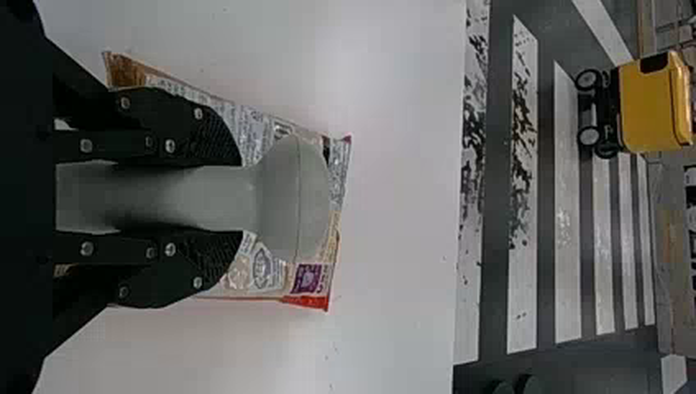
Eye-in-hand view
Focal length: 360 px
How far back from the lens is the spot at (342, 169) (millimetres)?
329 millimetres.
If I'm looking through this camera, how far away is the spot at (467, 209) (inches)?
75.2 inches.
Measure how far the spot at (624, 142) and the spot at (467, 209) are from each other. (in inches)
82.2 inches.
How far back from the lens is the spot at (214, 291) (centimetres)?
24.1 centimetres.
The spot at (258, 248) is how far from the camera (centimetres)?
25.9 centimetres.
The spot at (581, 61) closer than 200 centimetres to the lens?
No.
